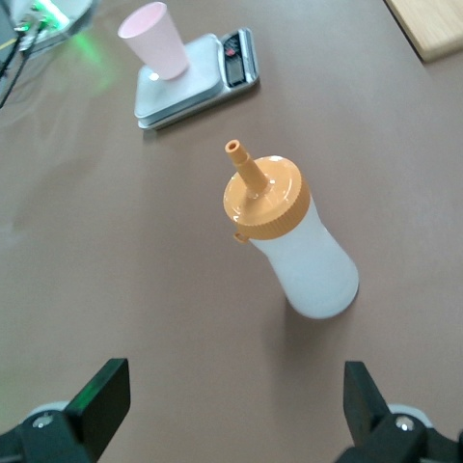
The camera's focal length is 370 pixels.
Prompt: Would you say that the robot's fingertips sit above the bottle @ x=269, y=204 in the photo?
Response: No.

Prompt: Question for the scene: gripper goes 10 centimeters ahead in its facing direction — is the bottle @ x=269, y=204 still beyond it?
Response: No

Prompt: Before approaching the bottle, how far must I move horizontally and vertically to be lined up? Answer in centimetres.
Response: Move 1.4 centimeters right and 6.9 centimeters up.

